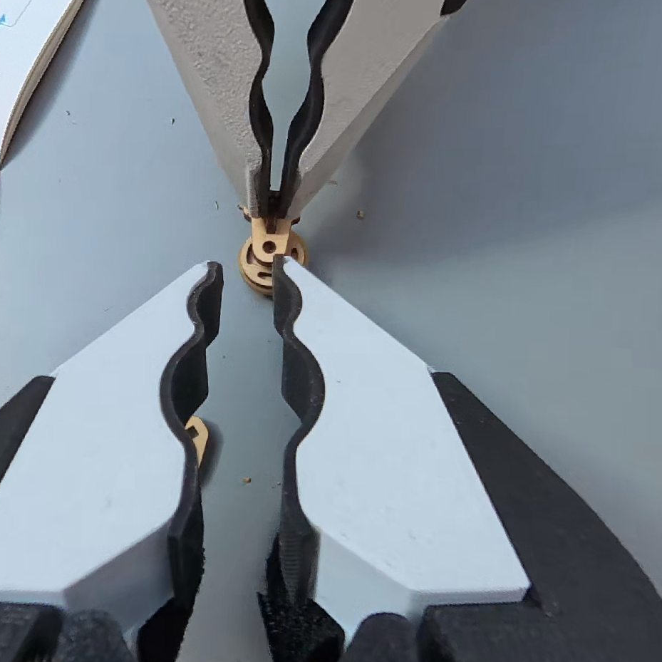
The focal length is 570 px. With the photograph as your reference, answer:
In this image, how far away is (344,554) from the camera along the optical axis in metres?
0.07

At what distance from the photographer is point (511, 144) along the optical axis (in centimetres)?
19.8

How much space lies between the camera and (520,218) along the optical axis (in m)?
0.19

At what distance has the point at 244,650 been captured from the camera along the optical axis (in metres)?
0.15

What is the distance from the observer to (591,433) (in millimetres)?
178

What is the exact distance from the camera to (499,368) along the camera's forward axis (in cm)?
18.0

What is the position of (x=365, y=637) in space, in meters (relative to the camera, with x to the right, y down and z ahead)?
(0.003, 0.031, 0.061)

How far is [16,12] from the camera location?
185mm

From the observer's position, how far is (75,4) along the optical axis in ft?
0.63

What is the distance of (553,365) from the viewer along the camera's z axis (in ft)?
0.60
